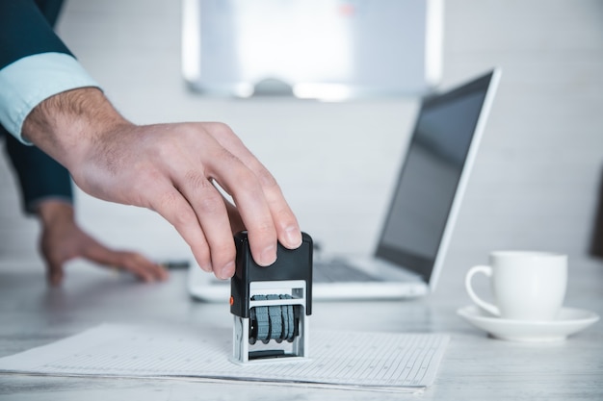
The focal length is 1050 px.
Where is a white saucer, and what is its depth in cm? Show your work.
Location: (530, 328)
Edge pixels: (457, 313), (598, 319)
Size in the image = sqrt((598 - 457)^2 + (319 - 313)^2) = 141 px
Physical size: about 12.2 cm
Distance from the camera = focal length * physical size / size in the image = 1050 * 12.2 / 141 = 90.9 cm
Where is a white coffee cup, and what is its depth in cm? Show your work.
Location: (523, 284)
Edge pixels: (465, 286), (566, 284)
Size in the image = sqrt((566 - 465)^2 + (286 - 284)^2) = 101 px
Physical size: about 8.9 cm
Distance from the camera = focal length * physical size / size in the image = 1050 * 8.9 / 101 = 92.5 cm
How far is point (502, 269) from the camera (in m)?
0.939
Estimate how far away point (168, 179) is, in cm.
81.5
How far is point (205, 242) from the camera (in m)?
0.811
